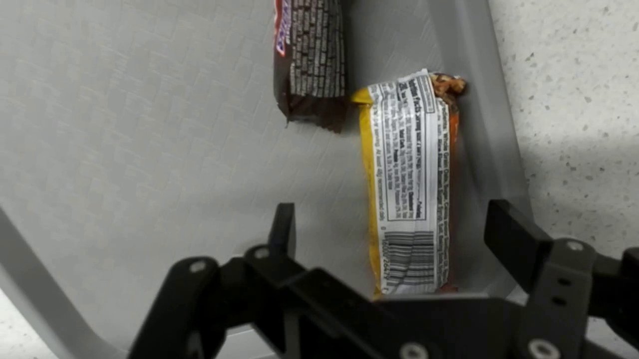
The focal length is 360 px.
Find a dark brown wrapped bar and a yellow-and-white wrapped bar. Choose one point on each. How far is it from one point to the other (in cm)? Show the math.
Dark brown wrapped bar: at (317, 54), depth ~ 14.6 cm
Yellow-and-white wrapped bar: at (409, 180), depth ~ 16.3 cm
Gap across the image ~ 6.5 cm
Depth gap = 16.3 - 14.6 = 1.7 cm
Distance = sqrt(gap across the image**2 + depth gap**2) = sqrt(6.5**2 + 1.7**2) = 6.7 cm
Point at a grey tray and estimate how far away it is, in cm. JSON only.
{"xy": [174, 150], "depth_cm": 19.7}
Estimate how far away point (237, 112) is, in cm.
18.7
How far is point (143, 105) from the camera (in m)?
0.190
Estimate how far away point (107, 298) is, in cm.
24.0
